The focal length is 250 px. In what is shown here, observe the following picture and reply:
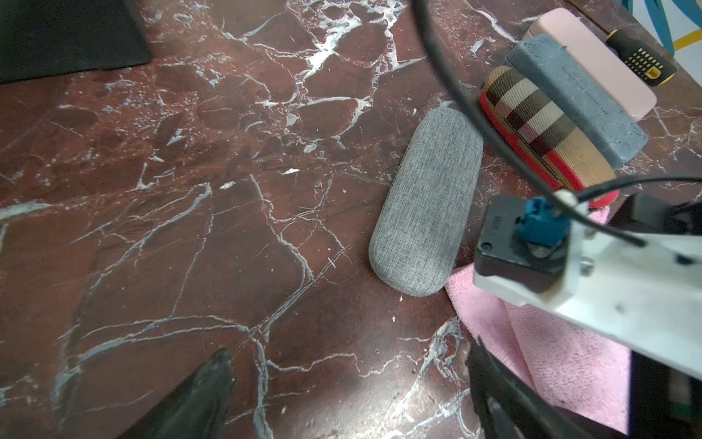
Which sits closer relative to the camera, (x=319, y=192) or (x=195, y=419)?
(x=195, y=419)

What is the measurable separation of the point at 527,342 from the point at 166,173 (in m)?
0.29

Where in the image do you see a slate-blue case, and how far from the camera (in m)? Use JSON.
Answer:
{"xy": [577, 99], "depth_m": 0.259}

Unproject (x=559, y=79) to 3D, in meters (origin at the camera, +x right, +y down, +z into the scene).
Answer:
(0.225, -0.140, 0.264)

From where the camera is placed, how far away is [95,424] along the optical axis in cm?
13.6

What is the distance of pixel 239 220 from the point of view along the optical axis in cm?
18.7

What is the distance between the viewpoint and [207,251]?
0.576 feet

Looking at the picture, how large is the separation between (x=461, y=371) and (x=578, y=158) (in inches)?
8.22

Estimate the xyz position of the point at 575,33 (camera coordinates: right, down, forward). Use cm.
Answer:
(28.4, -21.7, 30.9)

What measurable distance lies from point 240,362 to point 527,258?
174mm

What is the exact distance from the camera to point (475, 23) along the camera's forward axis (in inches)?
12.85

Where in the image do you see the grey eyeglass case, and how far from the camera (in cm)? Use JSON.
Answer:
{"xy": [425, 201], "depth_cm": 18.3}

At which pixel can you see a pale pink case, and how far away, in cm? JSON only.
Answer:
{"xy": [592, 61], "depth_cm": 29.2}

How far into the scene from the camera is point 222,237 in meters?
0.18

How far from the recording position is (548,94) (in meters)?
0.27

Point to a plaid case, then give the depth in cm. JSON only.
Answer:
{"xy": [539, 129], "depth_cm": 23.1}

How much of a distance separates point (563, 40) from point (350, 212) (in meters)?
0.34

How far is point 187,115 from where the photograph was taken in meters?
0.20

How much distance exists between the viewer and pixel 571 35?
305 millimetres

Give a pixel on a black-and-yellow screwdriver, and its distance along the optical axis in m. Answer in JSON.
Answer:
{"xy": [642, 62], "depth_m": 0.344}

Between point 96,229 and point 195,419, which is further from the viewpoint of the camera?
point 96,229

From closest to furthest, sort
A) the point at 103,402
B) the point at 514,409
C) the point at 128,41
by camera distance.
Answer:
the point at 514,409, the point at 103,402, the point at 128,41
